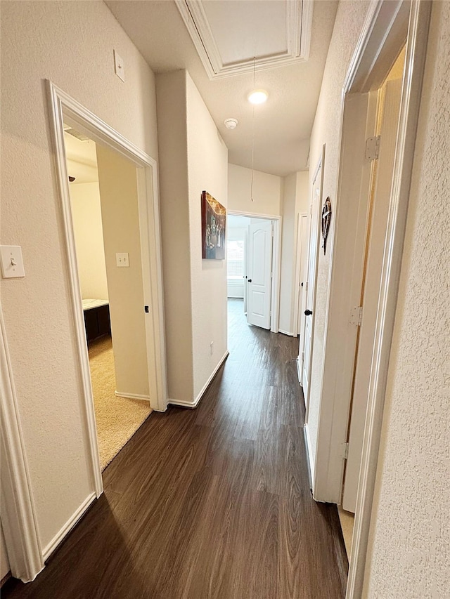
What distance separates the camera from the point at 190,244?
2.05 meters

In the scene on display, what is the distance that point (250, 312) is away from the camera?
5.09 m

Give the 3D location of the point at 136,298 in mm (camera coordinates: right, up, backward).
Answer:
(-800, 13, -2285)

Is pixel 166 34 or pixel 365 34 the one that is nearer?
pixel 365 34

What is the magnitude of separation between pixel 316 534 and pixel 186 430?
1.07 metres

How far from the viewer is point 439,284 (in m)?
0.47

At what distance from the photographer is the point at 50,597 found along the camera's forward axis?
1026 mm

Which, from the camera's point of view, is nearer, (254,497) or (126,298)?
(254,497)

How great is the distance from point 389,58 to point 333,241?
0.66m

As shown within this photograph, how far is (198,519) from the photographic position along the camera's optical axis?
1321 mm

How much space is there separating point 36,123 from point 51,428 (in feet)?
4.26

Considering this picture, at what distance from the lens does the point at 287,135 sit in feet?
9.11

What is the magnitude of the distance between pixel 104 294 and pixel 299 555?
4.43 meters

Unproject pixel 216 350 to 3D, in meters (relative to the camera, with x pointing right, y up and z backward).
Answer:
(-0.10, -0.59, -2.95)

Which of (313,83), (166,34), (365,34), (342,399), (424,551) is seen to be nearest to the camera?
(424,551)

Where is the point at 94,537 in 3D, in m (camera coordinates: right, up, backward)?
(-0.64, -1.17, -1.24)

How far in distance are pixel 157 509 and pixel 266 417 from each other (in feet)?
3.51

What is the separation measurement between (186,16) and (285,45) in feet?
2.11

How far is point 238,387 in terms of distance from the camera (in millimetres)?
2641

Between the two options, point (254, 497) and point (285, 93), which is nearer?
point (254, 497)

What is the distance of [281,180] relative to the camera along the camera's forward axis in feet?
13.6

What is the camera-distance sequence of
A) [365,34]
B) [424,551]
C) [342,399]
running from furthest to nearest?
[342,399]
[365,34]
[424,551]

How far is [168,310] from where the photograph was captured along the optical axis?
2.18 m
